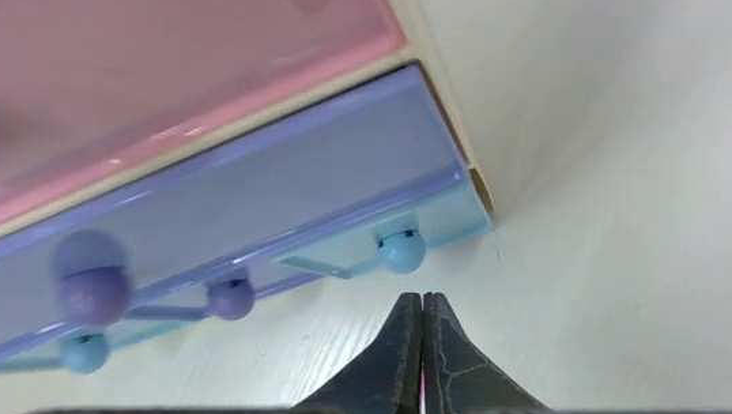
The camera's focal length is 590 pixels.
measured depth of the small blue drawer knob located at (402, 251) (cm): 21.5
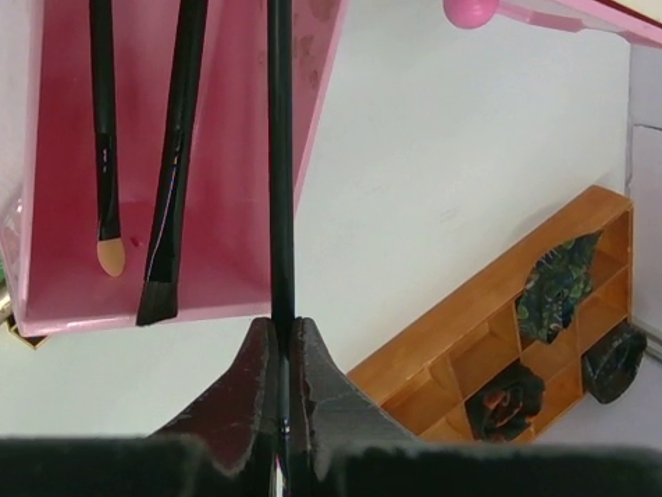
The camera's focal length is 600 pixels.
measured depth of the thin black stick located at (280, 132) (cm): 13.0
